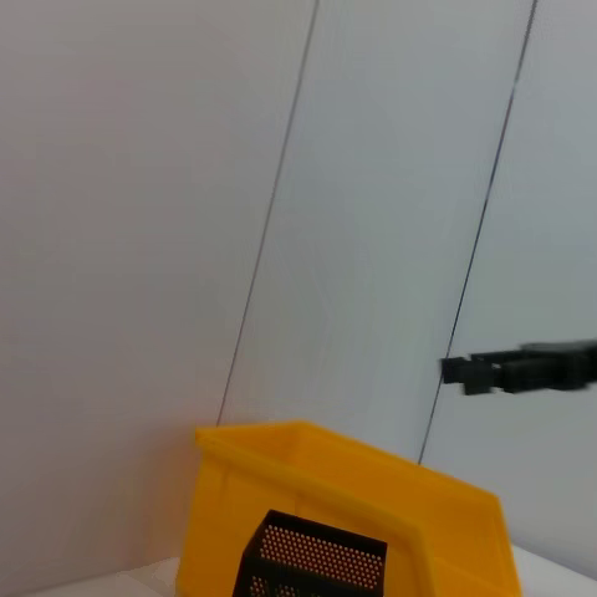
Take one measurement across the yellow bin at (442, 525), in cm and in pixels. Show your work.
Real span ~ 22.0 cm
Edge pixels: (192, 509), (500, 509)
Span in pixels = 500 - 192 = 308 px
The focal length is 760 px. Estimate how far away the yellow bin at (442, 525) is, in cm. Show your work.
Distance = focal length * real span / span in pixels = 760 * 22.0 / 308 = 54.3 cm
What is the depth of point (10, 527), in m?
0.462
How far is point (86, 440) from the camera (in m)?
0.495
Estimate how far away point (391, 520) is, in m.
0.449
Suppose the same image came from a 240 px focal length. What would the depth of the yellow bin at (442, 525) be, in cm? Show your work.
Distance = focal length * real span / span in pixels = 240 * 22.0 / 308 = 17.1 cm
